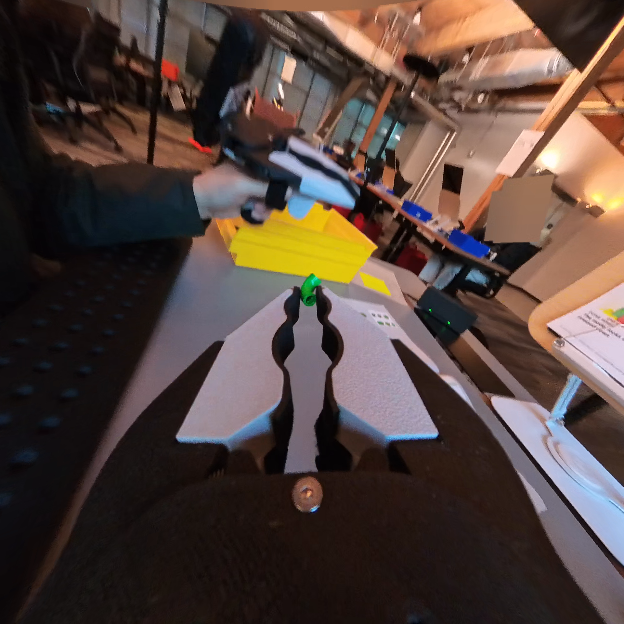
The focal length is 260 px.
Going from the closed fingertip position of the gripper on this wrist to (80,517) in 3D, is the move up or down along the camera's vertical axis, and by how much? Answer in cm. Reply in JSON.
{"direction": "down", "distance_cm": 5.3}

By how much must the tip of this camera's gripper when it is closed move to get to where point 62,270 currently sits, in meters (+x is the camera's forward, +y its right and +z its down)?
(0.126, -0.264, -0.031)

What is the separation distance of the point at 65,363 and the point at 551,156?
737.9 centimetres

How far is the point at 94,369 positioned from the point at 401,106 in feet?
11.767

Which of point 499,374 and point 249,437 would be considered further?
point 499,374

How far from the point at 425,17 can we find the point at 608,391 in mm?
7182

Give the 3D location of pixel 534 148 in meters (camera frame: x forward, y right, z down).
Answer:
(2.780, 2.366, -1.738)

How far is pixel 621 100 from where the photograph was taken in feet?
12.457

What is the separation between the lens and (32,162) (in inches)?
10.48

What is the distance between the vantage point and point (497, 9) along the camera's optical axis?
145.08 inches

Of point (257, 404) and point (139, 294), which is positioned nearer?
point (257, 404)

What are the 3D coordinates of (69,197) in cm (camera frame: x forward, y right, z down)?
(29.1, -27.0, -12.7)

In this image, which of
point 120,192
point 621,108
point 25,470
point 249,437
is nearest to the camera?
point 249,437

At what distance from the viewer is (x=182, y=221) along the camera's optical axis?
13.23 inches

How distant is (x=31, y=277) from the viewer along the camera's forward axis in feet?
0.793

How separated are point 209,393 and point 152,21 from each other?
7364 mm

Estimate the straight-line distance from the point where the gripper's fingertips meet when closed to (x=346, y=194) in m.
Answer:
0.181

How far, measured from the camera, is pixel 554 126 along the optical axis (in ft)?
8.884

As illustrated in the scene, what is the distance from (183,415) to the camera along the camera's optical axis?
0.069 m

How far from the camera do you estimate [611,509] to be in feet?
1.128

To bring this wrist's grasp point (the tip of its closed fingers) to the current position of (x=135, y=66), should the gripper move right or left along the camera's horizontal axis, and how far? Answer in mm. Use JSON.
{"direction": "left", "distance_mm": 2538}

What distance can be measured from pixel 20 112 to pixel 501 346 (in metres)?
3.620

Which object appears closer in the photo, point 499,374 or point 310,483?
point 310,483

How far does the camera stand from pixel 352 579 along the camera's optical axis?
0.040 meters

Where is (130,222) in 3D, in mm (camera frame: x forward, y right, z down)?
(317, -220, -108)

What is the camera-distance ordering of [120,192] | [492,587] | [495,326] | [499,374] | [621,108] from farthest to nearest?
[621,108] > [495,326] > [499,374] > [120,192] > [492,587]

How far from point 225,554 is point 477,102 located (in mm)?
7052
